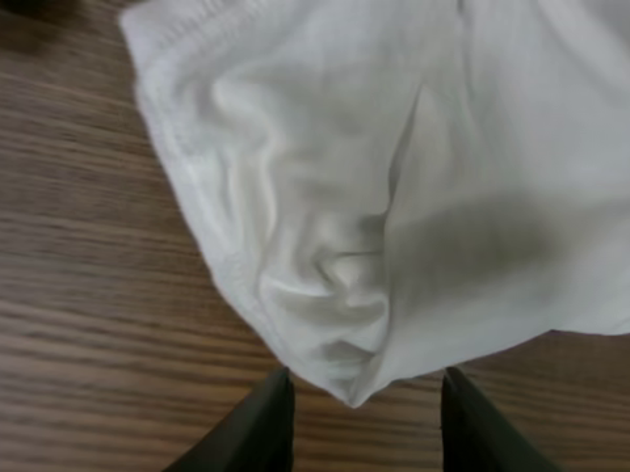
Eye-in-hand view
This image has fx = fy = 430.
For the fingertips to be even with the white garment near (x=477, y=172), the arm must advance 74 mm.
Taken left-right from the claw, the white garment is located 38 mm right.
In this camera frame, the fingers aim at the white garment once they move up.
